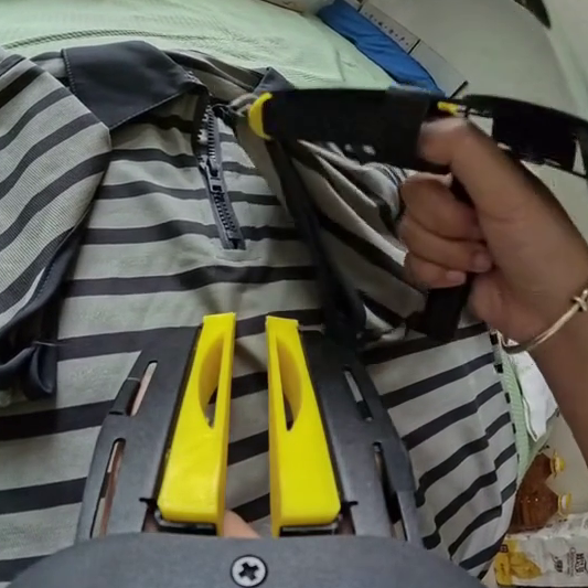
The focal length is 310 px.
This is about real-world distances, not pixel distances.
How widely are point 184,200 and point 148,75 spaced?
0.106 meters

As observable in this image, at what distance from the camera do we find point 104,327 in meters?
0.134

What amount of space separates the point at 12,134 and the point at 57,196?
70 millimetres

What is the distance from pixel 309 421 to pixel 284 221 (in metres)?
0.171

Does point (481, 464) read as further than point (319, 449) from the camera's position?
Yes

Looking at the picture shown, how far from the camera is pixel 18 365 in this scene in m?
0.085

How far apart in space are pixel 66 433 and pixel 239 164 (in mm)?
217

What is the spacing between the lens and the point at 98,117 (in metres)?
0.167

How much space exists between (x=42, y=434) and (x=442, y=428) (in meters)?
0.264

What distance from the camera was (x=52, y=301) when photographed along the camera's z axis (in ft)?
0.393

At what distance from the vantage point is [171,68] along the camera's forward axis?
7.46 inches

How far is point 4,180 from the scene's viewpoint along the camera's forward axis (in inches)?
4.98

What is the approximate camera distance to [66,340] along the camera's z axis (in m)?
0.121

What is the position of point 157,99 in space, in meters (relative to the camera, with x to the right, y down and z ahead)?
(-0.092, -0.142, 0.186)

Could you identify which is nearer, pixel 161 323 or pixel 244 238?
pixel 161 323

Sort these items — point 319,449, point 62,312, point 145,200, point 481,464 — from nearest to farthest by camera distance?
1. point 319,449
2. point 62,312
3. point 145,200
4. point 481,464

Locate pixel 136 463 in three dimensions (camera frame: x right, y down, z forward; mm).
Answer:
(-38, 41, 61)

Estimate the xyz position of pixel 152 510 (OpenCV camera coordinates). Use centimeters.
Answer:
(-3.2, 4.9, 5.5)

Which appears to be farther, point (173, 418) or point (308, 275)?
point (308, 275)

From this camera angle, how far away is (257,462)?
14.0 centimetres

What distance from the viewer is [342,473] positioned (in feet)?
0.221

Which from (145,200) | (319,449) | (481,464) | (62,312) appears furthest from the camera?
(481,464)

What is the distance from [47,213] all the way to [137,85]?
0.120 meters
